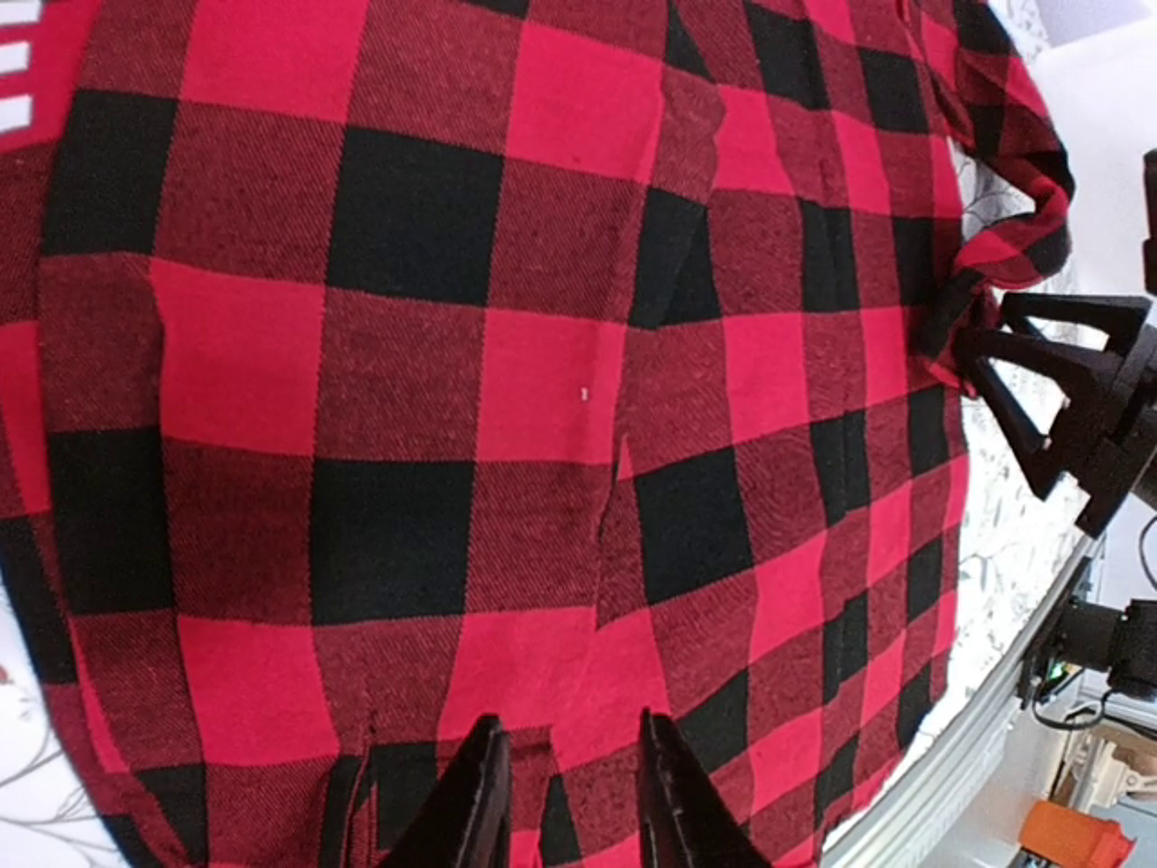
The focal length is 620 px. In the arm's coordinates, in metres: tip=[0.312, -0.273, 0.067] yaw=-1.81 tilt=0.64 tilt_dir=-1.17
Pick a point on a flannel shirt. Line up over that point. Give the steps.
Flannel shirt: pixel (463, 369)
Where the gripper would land: (454, 624)
Offset right in the image ~ 0.004 m
Offset up in the image ~ 0.062 m
Image right, in the arm's axes = (cos(yaw), sin(yaw)) = (cos(-1.81), sin(-1.81)) = (-0.237, -0.972)
Image up, in the arm's axes = (-sin(yaw), cos(yaw)) = (0.972, -0.237)
Move = offset right * image right + offset up * image up = 0.004 * (-0.237, -0.972) + 0.062 * (0.972, -0.237) = (0.059, -0.019) m
Goal = tip + move = (0.312, -0.273) + (0.059, -0.019) = (0.371, -0.292) m
Length of the move = sqrt(0.059**2 + (-0.019)**2) = 0.062 m
Lined up already (within 0.02 m)? 0.062 >= 0.02, so no
